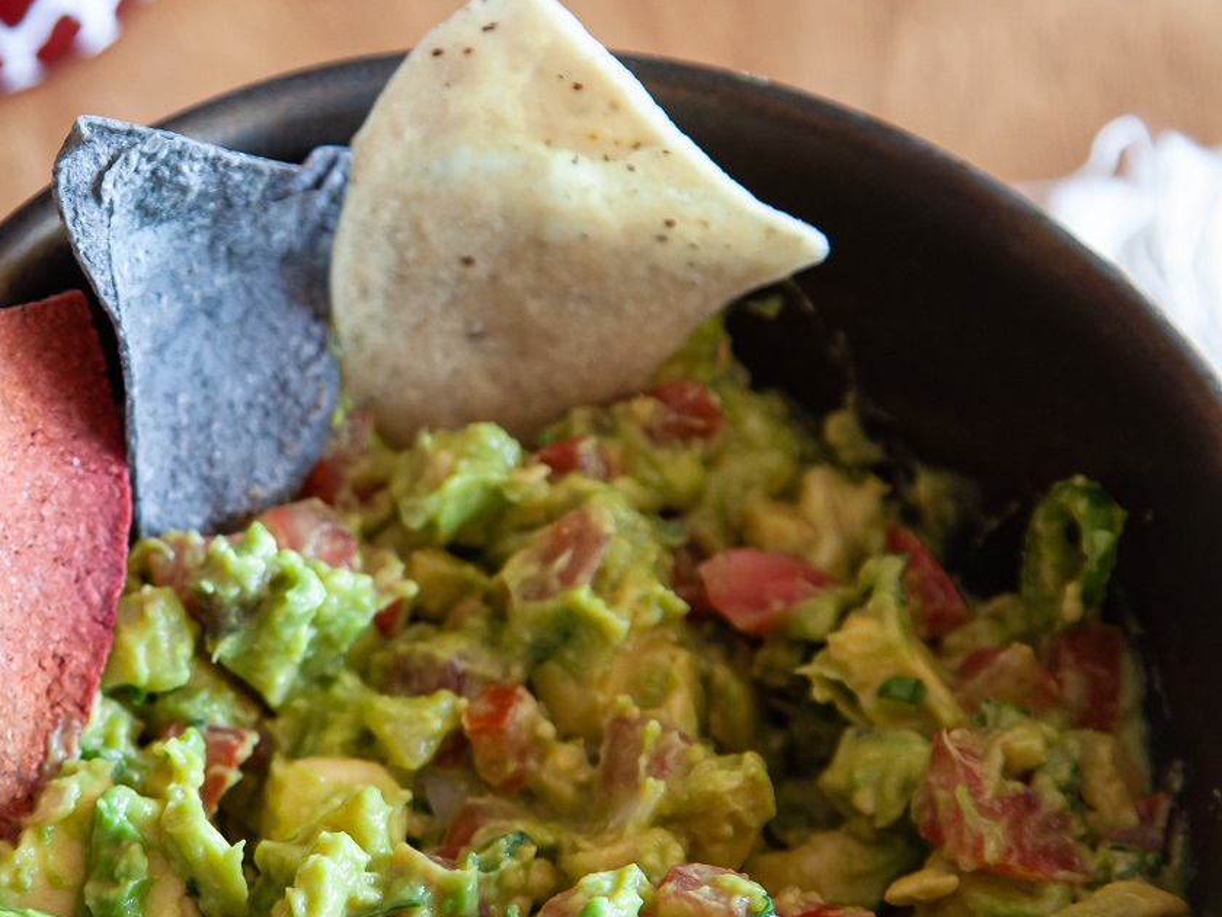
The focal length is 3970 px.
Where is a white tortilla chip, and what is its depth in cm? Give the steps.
Pixel: (531, 227)
Edges: (333, 318), (700, 149)
Span in pixels = sqrt((700 - 333)**2 + (318 - 149)**2) = 404 px
Actual span ~ 4.6 cm
Distance from the camera = focal length * actual span / span in pixels = 3970 * 4.6 / 404 = 45.2 cm
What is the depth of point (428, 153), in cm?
44.5
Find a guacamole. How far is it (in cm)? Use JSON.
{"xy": [608, 814], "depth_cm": 42.2}
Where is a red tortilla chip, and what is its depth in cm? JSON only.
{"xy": [9, 548], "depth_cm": 42.3}
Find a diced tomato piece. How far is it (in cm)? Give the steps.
Pixel: (989, 817)
Edges: (927, 767), (1084, 879)
Span in pixels = sqrt((1084 - 927)**2 + (879 - 767)**2) = 193 px
Actual span ~ 2.0 cm
Distance from the camera = focal length * actual span / span in pixels = 3970 * 2.0 / 193 = 41.1 cm
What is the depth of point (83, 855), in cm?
41.3
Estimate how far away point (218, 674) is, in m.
0.43
